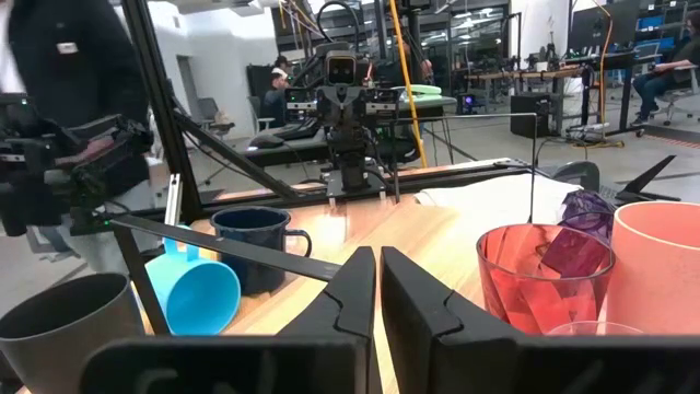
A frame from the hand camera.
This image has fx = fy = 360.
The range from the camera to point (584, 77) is 155.6 inches.
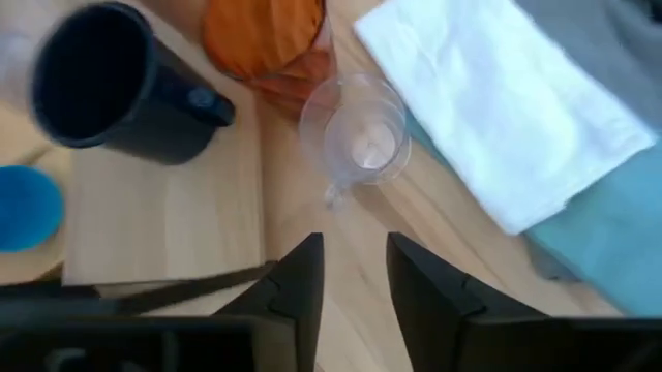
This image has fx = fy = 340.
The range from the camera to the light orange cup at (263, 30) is 9.9 inches.
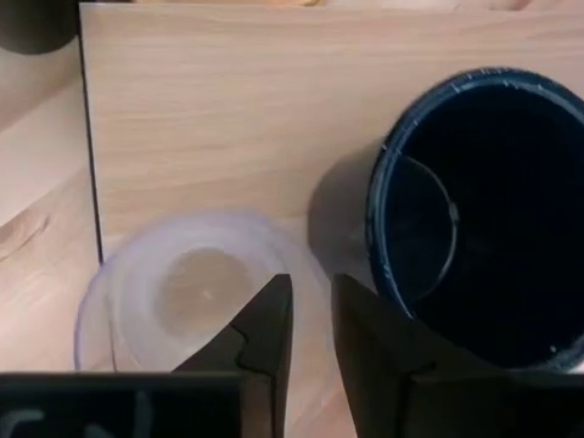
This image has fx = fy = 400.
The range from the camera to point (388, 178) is 4.6 inches.
